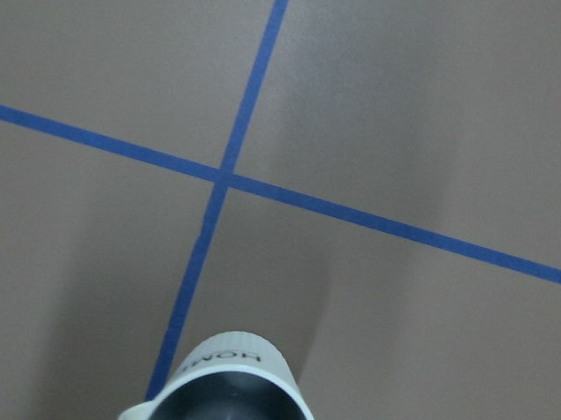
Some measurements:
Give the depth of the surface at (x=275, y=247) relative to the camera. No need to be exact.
0.28 m
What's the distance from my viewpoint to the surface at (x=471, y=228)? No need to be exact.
0.30 m
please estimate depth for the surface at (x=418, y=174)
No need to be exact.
0.30 m
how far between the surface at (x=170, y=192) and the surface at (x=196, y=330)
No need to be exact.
0.10 m
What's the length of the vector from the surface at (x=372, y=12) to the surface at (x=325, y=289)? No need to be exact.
0.21 m
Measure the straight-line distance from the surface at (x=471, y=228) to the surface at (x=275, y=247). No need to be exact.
0.14 m
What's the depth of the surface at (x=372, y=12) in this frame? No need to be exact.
0.31 m
